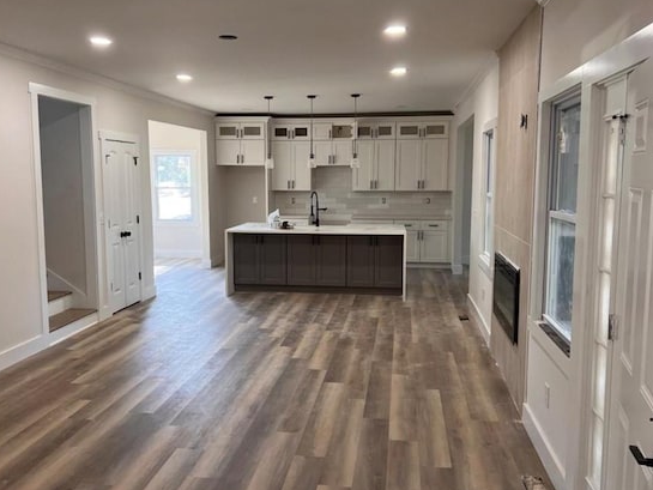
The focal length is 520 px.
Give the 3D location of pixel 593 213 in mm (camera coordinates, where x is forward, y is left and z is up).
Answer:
(2233, -1142, 134)

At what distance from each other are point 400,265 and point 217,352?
316cm

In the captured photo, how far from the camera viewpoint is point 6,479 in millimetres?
2722

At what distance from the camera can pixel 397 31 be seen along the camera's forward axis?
3.86 meters

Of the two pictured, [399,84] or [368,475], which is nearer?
[368,475]

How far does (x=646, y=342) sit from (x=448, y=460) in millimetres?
1786

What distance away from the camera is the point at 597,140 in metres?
2.21

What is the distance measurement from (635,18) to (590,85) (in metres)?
0.40

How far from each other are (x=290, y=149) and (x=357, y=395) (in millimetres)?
6380

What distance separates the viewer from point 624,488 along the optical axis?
172 centimetres

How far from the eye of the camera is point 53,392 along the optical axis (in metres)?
3.86

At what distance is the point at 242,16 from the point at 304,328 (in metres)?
3.25

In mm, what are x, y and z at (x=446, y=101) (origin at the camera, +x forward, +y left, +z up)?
(7661, -1774, 2133)

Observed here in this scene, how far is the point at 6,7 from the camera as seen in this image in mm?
3280

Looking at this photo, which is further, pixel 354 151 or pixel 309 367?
pixel 354 151

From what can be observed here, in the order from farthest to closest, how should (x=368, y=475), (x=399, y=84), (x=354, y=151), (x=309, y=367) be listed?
1. (x=354, y=151)
2. (x=399, y=84)
3. (x=309, y=367)
4. (x=368, y=475)

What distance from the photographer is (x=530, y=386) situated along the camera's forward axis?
3.29 m

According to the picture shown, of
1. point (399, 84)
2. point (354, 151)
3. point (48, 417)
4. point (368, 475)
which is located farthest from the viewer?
point (354, 151)

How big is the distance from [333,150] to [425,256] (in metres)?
2.54

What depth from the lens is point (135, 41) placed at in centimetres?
411

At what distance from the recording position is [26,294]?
4.61 meters

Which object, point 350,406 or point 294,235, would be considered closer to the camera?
point 350,406

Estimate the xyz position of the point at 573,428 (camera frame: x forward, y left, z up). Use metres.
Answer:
(2.38, -1.12, -0.83)
